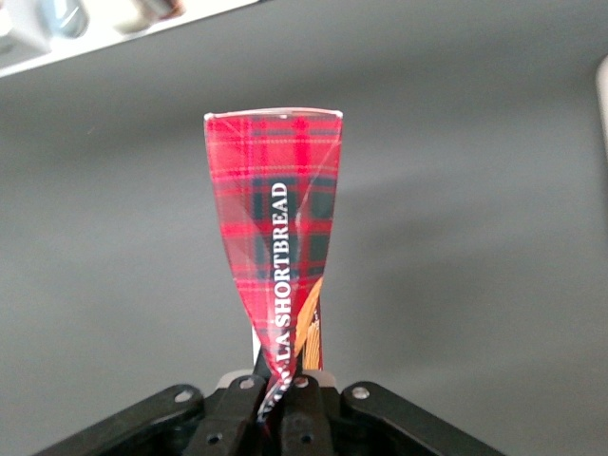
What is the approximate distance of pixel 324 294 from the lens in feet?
1.56

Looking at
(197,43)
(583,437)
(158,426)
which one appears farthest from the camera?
(583,437)

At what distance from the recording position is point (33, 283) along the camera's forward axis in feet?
1.61

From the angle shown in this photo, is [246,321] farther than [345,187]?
Yes

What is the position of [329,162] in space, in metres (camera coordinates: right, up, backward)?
(0.007, 0.021, -0.110)

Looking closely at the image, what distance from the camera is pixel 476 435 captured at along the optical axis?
0.49 metres

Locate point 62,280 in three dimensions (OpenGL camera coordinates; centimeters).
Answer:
(-32.7, -6.4, -48.9)

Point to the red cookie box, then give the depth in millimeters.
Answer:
(275,238), 107 millimeters

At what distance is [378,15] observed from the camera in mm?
430

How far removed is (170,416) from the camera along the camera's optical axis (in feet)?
0.33

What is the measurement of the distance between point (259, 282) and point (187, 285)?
40.4 centimetres

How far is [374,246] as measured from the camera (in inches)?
18.27

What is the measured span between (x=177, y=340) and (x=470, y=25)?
53.6 cm

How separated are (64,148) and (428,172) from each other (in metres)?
0.46

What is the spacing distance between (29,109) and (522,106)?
0.61 metres

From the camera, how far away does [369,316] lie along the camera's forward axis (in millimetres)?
476

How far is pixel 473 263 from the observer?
1.509 feet

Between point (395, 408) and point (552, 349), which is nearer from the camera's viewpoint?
point (395, 408)
